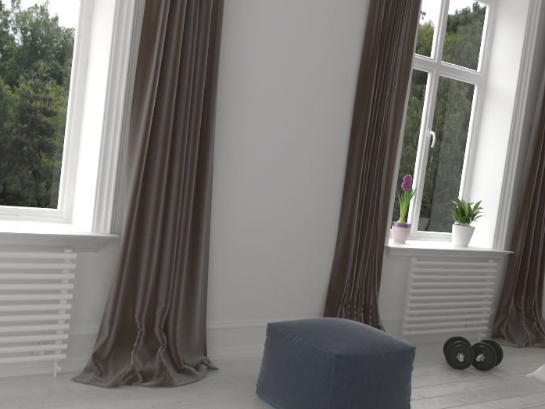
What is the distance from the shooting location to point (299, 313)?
417 centimetres

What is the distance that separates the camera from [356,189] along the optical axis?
4188 mm

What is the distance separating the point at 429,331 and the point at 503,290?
2.88 feet

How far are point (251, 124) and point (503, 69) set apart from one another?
2.45m

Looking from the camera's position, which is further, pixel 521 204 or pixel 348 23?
pixel 521 204

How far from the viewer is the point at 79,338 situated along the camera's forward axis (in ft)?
11.1

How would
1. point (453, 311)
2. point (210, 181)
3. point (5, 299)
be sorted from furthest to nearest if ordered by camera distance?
1. point (453, 311)
2. point (210, 181)
3. point (5, 299)

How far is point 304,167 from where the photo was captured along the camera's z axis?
160 inches

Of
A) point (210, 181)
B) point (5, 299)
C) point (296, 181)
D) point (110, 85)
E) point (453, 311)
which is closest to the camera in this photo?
point (5, 299)

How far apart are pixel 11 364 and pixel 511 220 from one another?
373cm

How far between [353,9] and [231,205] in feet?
4.56

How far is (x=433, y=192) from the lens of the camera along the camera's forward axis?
5257 millimetres

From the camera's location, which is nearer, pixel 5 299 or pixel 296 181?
pixel 5 299

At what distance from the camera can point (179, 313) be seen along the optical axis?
3.46 m

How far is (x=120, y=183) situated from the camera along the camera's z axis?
3.40 meters

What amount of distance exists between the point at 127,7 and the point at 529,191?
332cm

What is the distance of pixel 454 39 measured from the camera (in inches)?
204

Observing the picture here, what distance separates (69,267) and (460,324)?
2.90 metres

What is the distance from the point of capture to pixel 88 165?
3458 millimetres

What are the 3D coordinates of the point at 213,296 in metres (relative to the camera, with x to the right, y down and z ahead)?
(-0.33, 0.51, 3.80)

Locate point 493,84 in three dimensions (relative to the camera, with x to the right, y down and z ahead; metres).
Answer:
(1.70, -0.92, 5.33)

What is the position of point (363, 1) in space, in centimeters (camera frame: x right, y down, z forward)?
(54, -121, 415)

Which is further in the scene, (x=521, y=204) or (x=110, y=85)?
(x=521, y=204)
